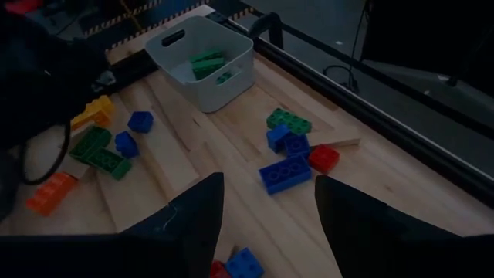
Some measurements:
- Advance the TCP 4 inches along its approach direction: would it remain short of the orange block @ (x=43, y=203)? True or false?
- True.
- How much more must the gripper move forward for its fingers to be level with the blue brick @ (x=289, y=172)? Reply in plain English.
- Estimated 8.1 inches.
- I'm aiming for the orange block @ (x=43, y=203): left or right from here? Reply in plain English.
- Left, as far as I can tell.
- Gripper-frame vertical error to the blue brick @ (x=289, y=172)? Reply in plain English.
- For the arm to point straight at the blue brick @ (x=289, y=172), its up/down shift in gripper coordinates is 4.1 inches down.
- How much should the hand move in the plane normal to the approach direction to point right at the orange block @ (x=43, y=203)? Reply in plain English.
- Go 12.6 inches to the left and 6.5 inches down.
